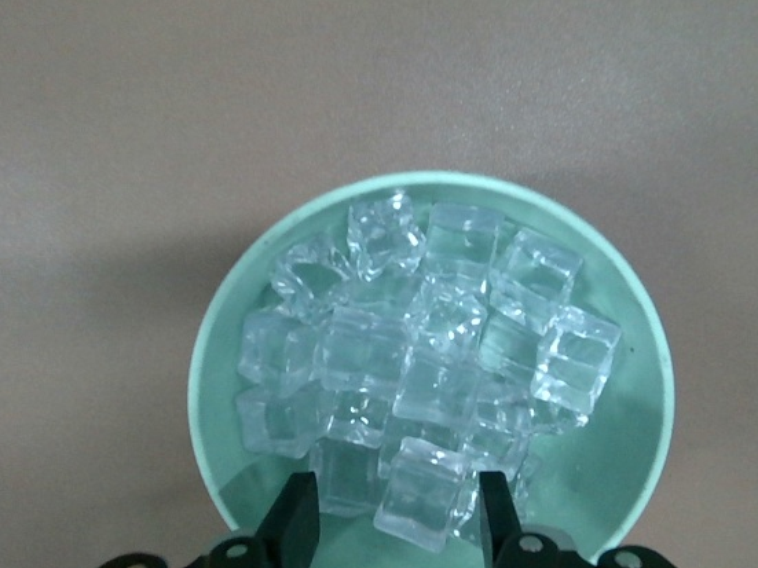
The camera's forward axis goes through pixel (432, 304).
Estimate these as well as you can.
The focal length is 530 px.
What would the coordinates of the ice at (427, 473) be in the camera's reference frame (x right, y down, z forward), in centimetres? (-0.2, 5.3, 16.8)
